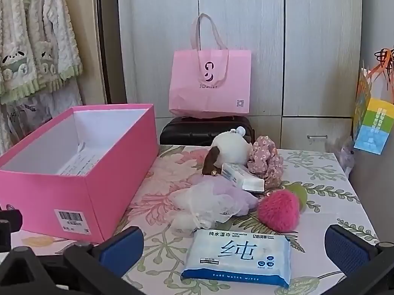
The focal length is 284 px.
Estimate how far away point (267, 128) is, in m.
1.272
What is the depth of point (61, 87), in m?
1.112
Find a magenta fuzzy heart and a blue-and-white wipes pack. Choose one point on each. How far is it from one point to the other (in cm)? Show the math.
Magenta fuzzy heart: at (279, 210), depth ≈ 36.2 cm
Blue-and-white wipes pack: at (236, 258), depth ≈ 31.0 cm
Offset across the image ≈ 7.3 cm
Depth offset = 36.2 - 31.0 = 5.2 cm
Total distance = √(offset across the image² + depth offset²) = √(7.3² + 5.2²) = 9.0 cm
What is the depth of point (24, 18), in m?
0.798
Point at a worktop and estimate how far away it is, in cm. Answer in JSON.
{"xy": [323, 199], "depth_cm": 44.6}
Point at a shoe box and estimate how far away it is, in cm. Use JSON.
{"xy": [77, 177], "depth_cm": 29.4}
